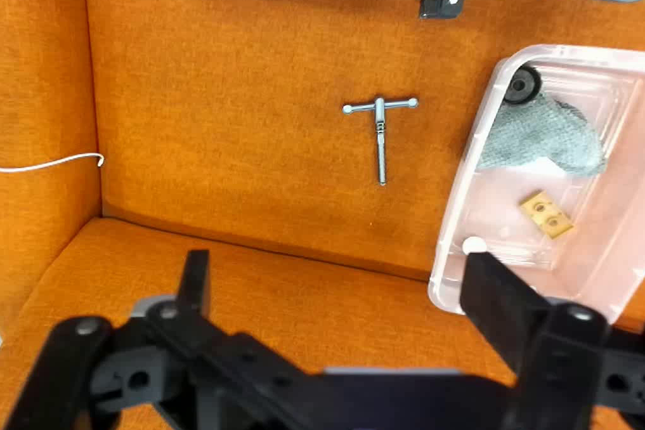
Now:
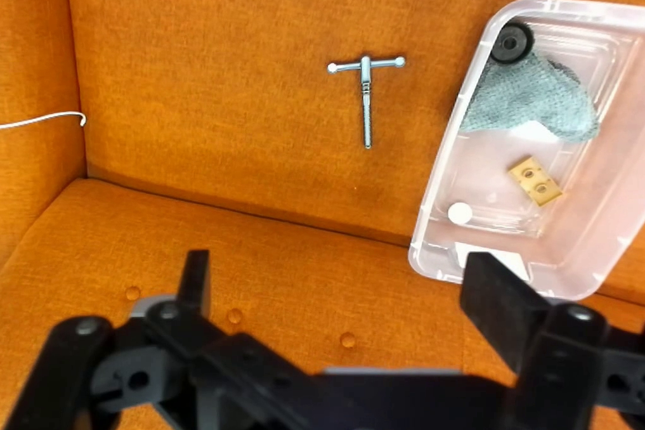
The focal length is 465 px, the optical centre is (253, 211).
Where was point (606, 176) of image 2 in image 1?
[617, 209]
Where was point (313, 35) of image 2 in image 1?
[329, 79]
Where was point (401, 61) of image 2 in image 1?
[413, 102]
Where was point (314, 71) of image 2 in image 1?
[330, 113]
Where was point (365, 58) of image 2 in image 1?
[379, 100]
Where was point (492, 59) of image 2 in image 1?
[503, 100]
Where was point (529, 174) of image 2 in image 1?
[540, 208]
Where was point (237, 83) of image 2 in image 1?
[255, 124]
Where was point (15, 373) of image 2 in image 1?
hidden
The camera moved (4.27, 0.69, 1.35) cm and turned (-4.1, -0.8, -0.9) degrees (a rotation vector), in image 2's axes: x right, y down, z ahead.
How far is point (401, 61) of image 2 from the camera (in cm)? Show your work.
Same point in image 1: (413, 102)
Lens distortion: small
Without the rotation = (413, 102) rotated by (4.1, 0.8, 0.9) degrees = (426, 68)
Shift in x = 426 - 401 = 25 px
Pixels from centre = 426 - 253 = 173 px
Depth = (focal length * move right - pixels from centre * move ahead) / shift = (465 * 4.27 - 173 * 1.35) / 25 = (1985.55 - 233.55) / 25 = 1752 / 25 = 70.1 cm
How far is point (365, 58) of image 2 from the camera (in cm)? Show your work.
Same point in image 1: (379, 100)
Lens distortion: small
Without the rotation = (379, 100) rotated by (4.1, 0.8, 0.9) degrees = (391, 66)
Shift in x = 391 - 365 = 26 px
Pixels from centre = 391 - 253 = 138 px
Depth = (focal length * move right - pixels from centre * move ahead) / shift = (465 * 4.27 - 138 * 1.35) / 26 = (1985.55 - 186.3) / 26 = 1799.25 / 26 = 69.2 cm
